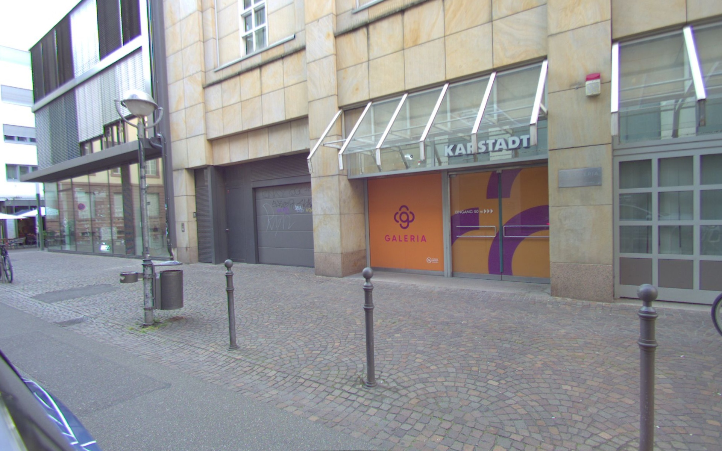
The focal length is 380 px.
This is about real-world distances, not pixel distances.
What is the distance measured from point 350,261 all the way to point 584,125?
5.37 metres

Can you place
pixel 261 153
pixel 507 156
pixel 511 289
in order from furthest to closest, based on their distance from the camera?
pixel 261 153 > pixel 511 289 > pixel 507 156

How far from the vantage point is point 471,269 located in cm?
801

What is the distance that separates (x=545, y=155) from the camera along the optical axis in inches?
253

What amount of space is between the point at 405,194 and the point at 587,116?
399cm

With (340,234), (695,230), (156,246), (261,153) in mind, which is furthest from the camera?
(156,246)

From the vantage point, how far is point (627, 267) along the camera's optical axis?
5.85m

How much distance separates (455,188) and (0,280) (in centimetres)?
1246

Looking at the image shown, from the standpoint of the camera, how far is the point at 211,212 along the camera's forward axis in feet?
39.1

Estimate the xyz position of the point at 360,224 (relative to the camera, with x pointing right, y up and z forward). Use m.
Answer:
(0.11, 0.00, 9.26)

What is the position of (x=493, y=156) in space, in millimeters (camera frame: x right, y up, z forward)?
(2559, 1219, 6928)

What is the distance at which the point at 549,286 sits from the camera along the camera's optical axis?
691 cm

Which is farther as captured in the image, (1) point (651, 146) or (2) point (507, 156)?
(2) point (507, 156)

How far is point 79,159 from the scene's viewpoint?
15.8 meters

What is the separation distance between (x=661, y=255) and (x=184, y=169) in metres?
12.4

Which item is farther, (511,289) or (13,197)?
(13,197)

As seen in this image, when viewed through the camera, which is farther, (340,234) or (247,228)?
(247,228)

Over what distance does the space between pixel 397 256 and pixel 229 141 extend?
6.22 m

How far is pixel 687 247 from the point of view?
5.52 meters

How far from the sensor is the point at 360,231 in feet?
30.4

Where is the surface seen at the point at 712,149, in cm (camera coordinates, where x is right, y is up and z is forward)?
(497, 102, 523)

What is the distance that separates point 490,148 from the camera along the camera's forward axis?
6.81 meters

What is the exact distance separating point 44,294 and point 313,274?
616cm
